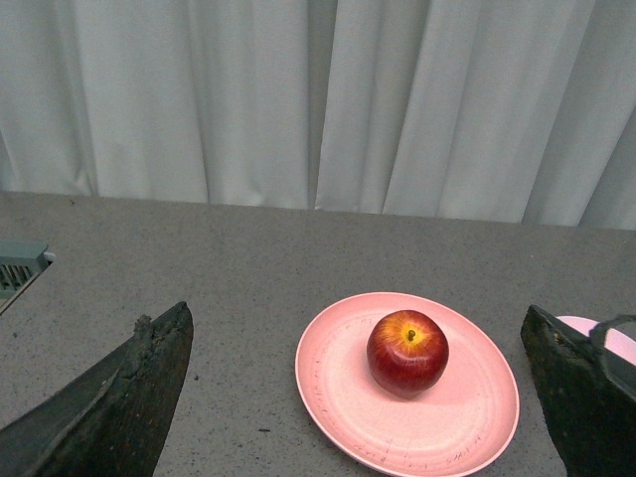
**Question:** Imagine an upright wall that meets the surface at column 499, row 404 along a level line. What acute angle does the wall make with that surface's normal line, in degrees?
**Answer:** 30

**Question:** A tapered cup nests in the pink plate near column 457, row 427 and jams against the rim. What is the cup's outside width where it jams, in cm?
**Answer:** 21.2

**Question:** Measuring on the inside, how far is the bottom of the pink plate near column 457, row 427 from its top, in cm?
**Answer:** 2.3

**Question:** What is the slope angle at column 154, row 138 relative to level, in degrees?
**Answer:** 87

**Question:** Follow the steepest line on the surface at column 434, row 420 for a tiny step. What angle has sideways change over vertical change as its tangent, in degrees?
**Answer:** 88

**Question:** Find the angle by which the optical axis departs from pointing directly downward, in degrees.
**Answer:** 58

